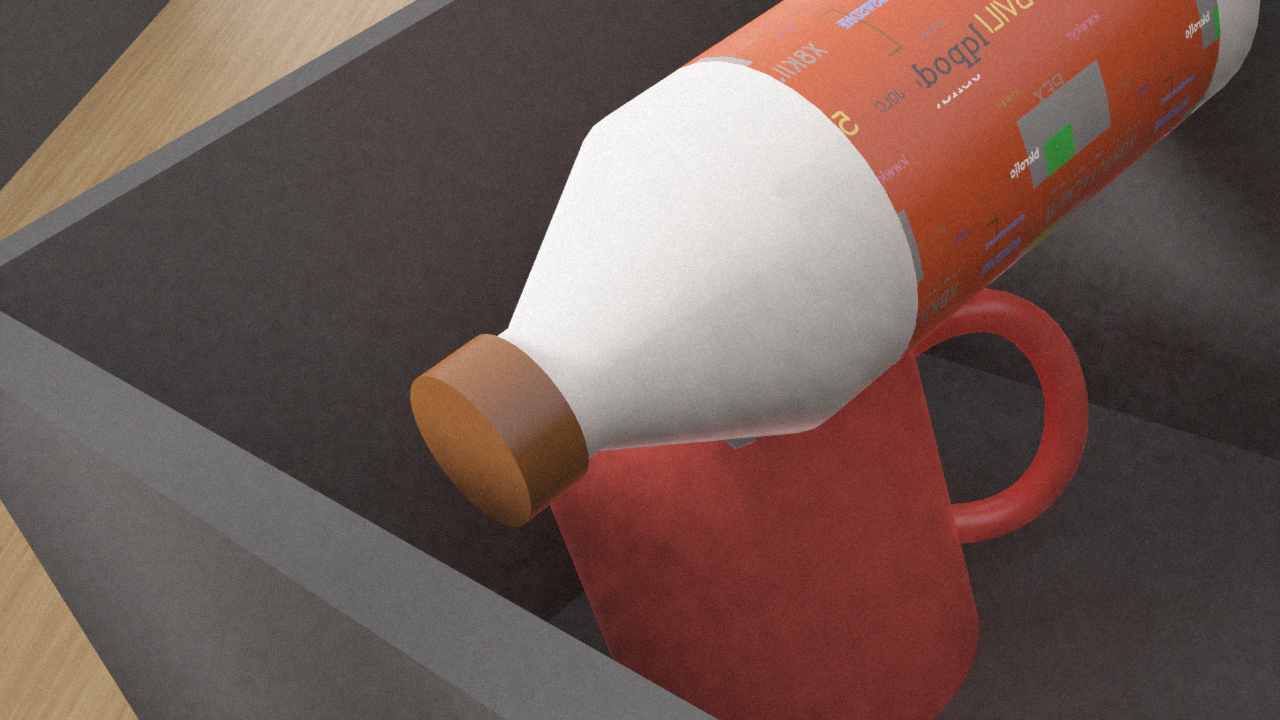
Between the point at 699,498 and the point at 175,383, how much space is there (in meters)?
0.120

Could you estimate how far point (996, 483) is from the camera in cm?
45.6

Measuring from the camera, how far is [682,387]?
10.97 inches

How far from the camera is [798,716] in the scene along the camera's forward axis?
378mm

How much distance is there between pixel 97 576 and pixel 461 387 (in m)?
0.106

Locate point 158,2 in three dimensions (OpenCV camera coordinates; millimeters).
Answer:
(-312, -232, 1086)

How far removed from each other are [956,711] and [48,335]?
0.220m

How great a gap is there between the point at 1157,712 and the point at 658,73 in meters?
0.201

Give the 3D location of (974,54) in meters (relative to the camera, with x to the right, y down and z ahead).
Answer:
(0.059, -0.054, 0.298)

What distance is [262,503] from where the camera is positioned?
236 mm

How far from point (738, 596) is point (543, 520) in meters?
0.105

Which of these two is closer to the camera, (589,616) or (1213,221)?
(1213,221)

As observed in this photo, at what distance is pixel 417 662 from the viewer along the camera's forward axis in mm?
198

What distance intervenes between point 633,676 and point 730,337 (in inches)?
3.95

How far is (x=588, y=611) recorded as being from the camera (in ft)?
1.512

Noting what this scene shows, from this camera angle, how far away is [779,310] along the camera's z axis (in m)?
0.276

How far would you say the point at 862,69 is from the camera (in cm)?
29.0

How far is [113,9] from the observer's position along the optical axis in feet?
3.383

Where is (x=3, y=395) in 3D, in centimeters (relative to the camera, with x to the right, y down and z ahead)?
(-11.2, 0.6, 29.4)
